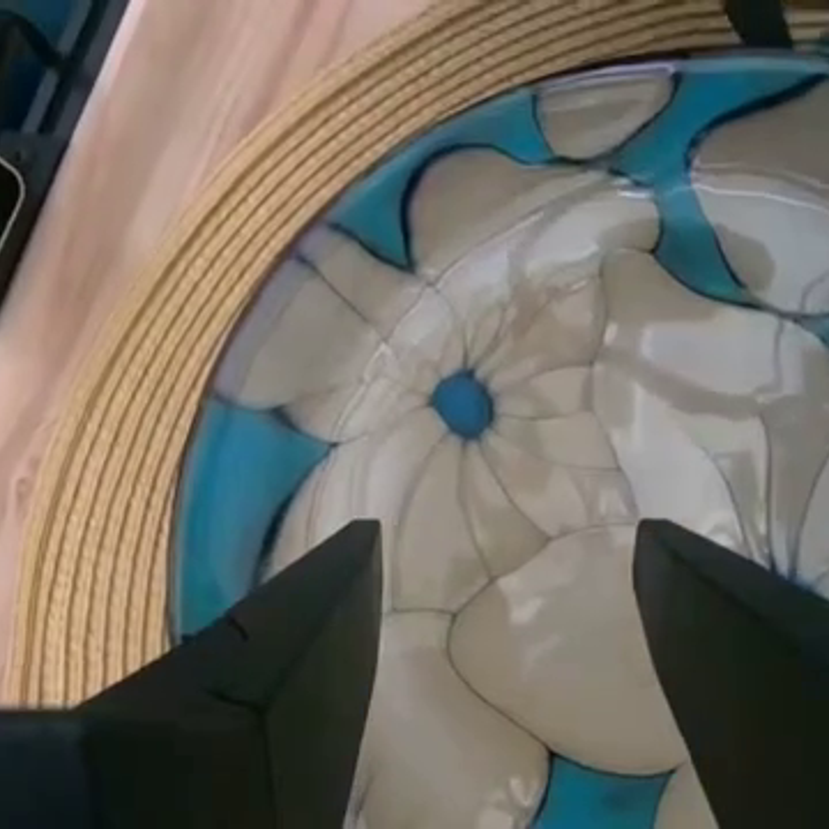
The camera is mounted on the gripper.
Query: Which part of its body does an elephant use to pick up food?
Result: An elephant uses its trunk to pick up food.
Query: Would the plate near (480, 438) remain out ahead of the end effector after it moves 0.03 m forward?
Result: Yes
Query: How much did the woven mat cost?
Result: The price of the woven mat cannot be determined from the photo.
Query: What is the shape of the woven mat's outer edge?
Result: The visible outer edge of the woven mat is curved, like part of a circle.
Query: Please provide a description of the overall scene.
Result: A glossy plate with a floral pattern in off-white and blue rests on a woven, straw-coloured mat. The mat lies on a pale surface with a wood-like grain. Two dark gripper fingers extend into the view from the bottom corners, and other dark items are partly visible at the upper left.
